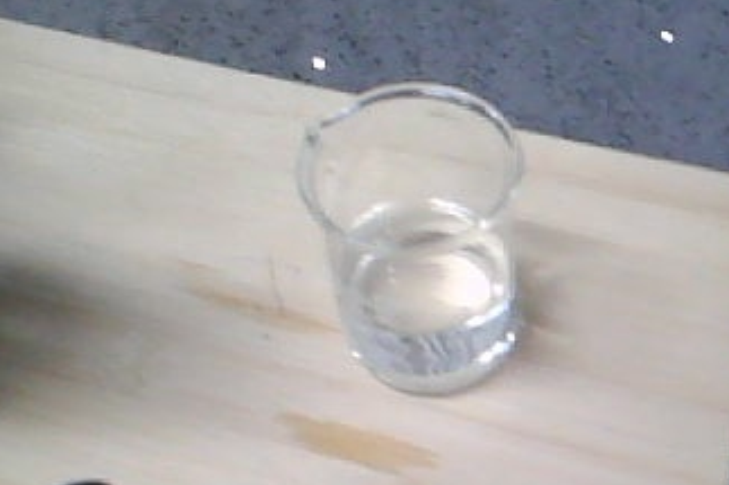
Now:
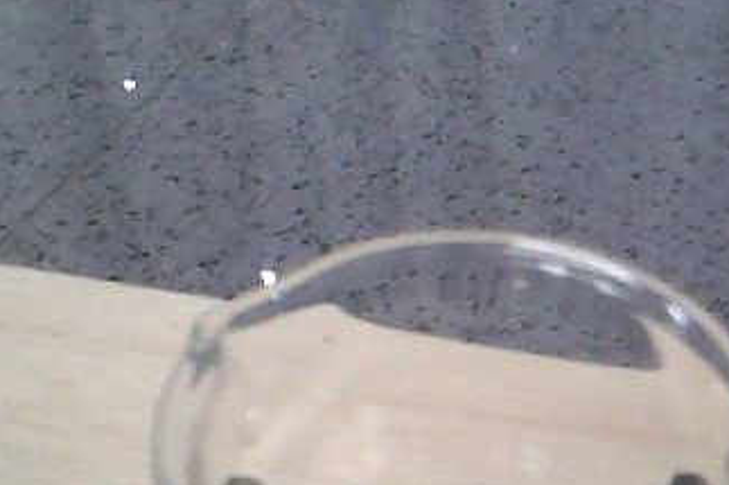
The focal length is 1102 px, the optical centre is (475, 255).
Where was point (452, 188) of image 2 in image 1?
[436, 2]
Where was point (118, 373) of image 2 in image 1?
[242, 125]
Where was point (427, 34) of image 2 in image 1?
out of view
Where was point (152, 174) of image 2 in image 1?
out of view
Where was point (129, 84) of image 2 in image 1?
out of view
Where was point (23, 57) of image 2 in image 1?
out of view
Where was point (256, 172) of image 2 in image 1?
out of view
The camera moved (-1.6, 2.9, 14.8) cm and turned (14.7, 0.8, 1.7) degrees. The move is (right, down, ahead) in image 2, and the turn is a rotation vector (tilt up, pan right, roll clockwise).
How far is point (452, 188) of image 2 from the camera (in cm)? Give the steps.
In image 1: (436, 2)
Lens distortion: small
Corrected for the turn = (436, 2) rotated by (-14.7, -0.8, -1.7) degrees = (419, 290)
Parallax in y = 290 - 188 = 102 px
Pixels from centre = 290 - 255 = 35 px
Depth = (focal length × move down - pixels from centre × move ahead) / parallax = (1102 × 2.9 - 35 × 14.8) / 102 = (3195.8 - 518) / 102 = 2677.8 / 102 = 26.3 cm
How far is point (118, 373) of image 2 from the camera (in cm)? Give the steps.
In image 1: (242, 125)
Lens distortion: small
Corrected for the turn = (242, 125) rotated by (-14.7, -0.8, -1.7) degrees = (225, 417)
Parallax in x = 225 - 118 = 107 px
Pixels from centre = 225 - 475 = -250 px
Depth = (focal length × move right - pixels from centre × move ahead) / parallax = (1102 × (-1.6) - (-250) × 14.8) / 107 = (-1763.2 - (-3700)) / 107 = 1936.8 / 107 = 18.1 cm
